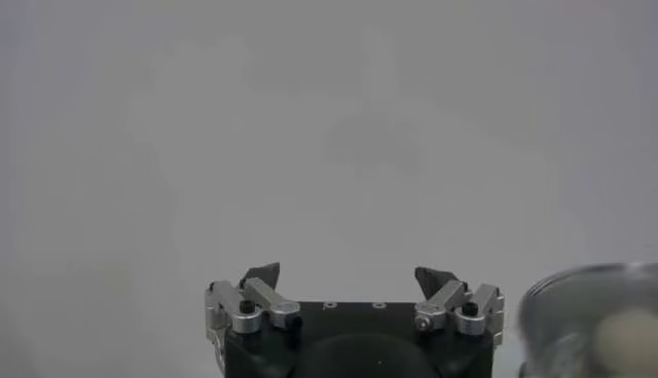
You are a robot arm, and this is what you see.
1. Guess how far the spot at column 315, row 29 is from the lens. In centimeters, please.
40.5
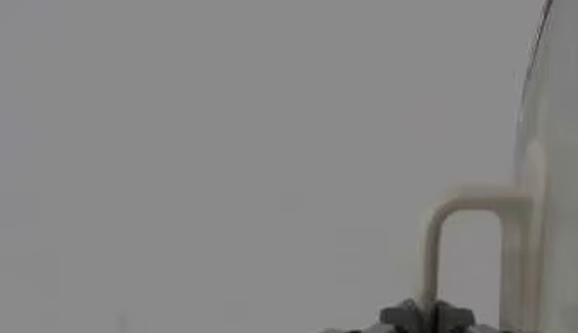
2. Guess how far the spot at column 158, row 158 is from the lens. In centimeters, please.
58.6
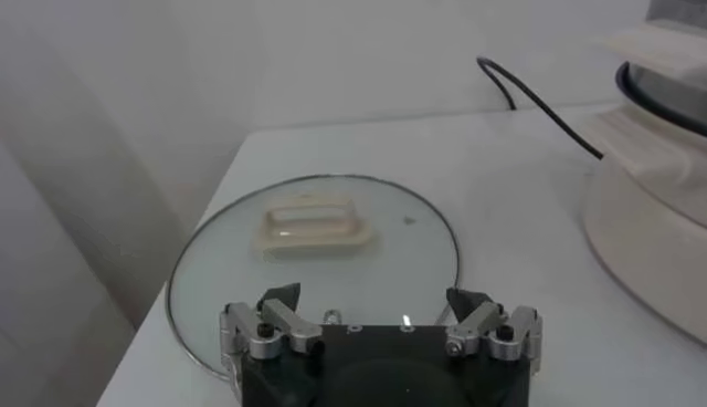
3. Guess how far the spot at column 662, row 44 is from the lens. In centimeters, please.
21.0
